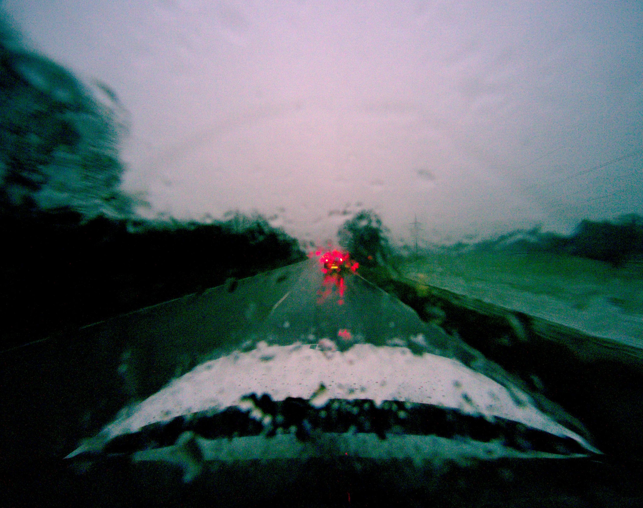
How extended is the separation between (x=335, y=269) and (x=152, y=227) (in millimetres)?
13510

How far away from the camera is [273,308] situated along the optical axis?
6853 mm

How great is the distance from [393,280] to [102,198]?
1595cm

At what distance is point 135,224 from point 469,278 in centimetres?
4158

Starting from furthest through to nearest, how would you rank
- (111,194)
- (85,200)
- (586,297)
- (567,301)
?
(586,297)
(567,301)
(111,194)
(85,200)

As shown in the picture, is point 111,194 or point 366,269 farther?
point 366,269

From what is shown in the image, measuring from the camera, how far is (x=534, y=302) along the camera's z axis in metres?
19.6

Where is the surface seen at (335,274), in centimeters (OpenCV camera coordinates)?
(72, 166, 1851)

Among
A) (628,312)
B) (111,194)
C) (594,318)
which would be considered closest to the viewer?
(111,194)

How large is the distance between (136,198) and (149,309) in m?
9.25

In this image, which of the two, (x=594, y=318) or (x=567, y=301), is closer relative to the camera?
(x=594, y=318)

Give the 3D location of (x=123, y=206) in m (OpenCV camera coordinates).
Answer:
(-11.13, -2.50, 13.26)

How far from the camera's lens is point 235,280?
47.6 ft

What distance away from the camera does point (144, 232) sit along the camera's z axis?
14.7m

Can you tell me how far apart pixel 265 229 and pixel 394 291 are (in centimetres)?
3619

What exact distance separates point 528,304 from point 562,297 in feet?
18.6

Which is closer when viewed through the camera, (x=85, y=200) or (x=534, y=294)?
(x=85, y=200)

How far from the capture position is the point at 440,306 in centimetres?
670

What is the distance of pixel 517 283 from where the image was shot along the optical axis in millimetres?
30621

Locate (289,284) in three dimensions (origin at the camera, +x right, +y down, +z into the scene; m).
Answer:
(-1.92, 1.64, 12.62)

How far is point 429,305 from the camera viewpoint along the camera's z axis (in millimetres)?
6841

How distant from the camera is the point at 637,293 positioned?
71.6ft

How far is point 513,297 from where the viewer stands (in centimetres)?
2140
